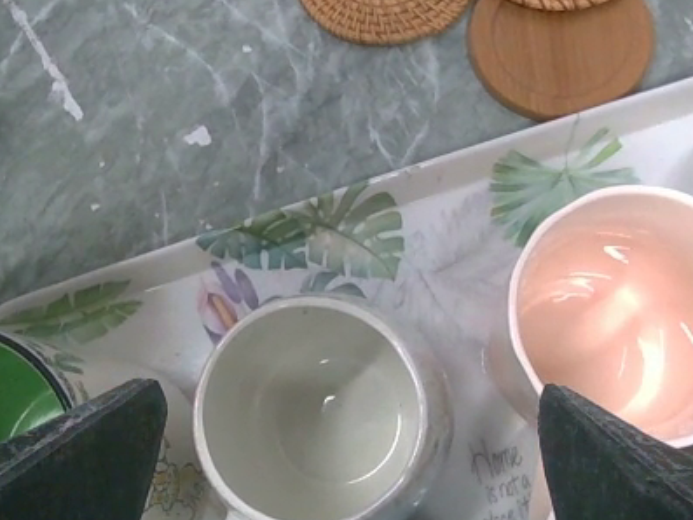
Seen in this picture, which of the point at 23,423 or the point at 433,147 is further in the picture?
the point at 433,147

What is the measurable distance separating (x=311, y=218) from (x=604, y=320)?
0.462 feet

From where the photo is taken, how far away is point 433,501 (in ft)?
0.950

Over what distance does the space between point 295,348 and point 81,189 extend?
0.525 feet

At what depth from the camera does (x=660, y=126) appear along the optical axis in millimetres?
327

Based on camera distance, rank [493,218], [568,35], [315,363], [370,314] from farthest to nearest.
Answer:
[568,35] > [493,218] > [315,363] > [370,314]

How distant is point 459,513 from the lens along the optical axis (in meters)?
0.287

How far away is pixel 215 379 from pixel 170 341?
0.100m

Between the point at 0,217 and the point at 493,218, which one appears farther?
the point at 0,217

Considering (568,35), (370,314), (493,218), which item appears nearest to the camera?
(370,314)

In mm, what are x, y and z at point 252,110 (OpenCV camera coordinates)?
(-48, -75, 359)

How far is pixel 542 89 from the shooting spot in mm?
338

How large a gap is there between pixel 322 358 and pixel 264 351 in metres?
0.041

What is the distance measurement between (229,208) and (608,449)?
0.888 feet

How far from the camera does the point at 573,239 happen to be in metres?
0.252

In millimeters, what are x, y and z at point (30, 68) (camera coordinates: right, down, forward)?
(-168, -101, 380)

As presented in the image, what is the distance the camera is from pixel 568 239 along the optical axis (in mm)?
250

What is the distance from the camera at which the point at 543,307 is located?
0.967 ft

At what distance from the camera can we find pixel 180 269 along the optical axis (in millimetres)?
331

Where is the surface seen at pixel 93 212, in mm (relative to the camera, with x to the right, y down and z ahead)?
(-128, -24, 354)

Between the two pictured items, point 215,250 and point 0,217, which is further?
point 0,217

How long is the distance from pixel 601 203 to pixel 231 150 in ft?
0.634

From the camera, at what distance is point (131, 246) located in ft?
1.137
